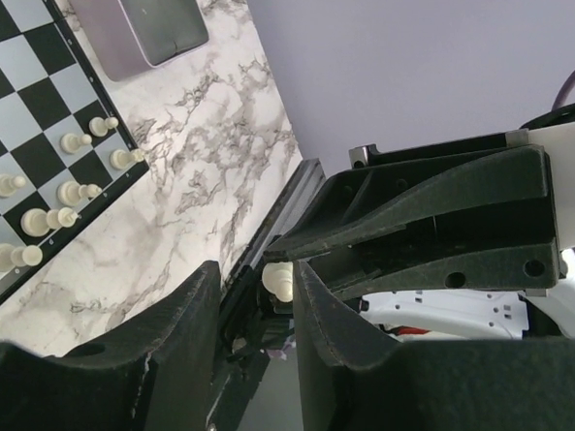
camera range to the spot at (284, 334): 22.9 inches.
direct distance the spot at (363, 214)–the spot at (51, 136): 9.8 inches.
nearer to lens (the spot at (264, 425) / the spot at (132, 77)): The spot at (132, 77).
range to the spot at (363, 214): 7.9 inches.
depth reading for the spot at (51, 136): 12.3 inches.
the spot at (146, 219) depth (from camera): 16.3 inches.
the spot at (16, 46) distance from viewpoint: 11.5 inches.
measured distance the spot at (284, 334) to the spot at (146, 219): 10.6 inches.
